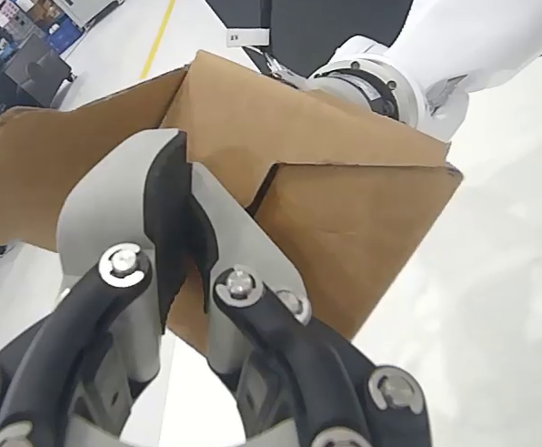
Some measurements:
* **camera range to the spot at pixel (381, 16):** 108 cm.
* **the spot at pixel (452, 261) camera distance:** 49 cm.
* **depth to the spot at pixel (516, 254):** 46 cm.
